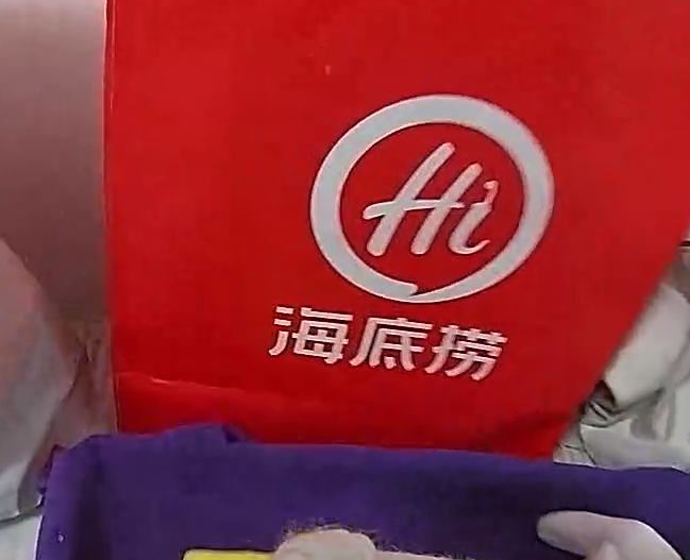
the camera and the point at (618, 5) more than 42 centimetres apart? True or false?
False.

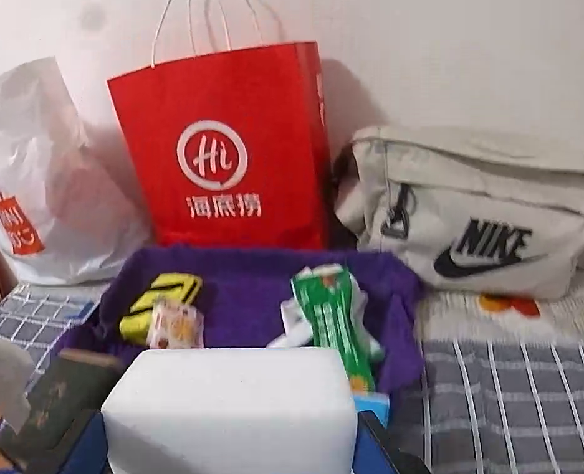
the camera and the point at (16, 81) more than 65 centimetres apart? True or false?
False.

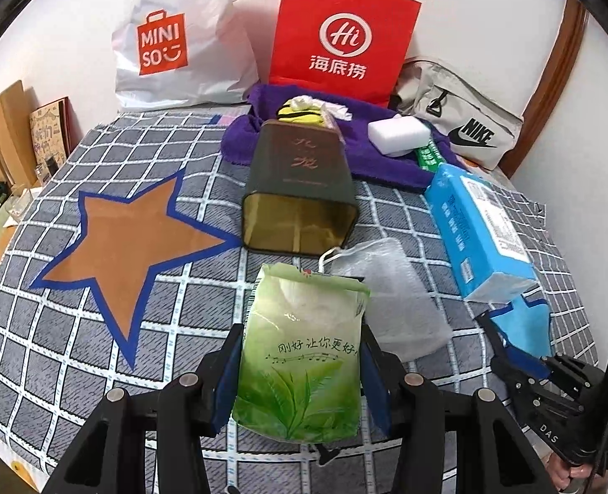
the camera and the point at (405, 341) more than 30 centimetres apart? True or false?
False.

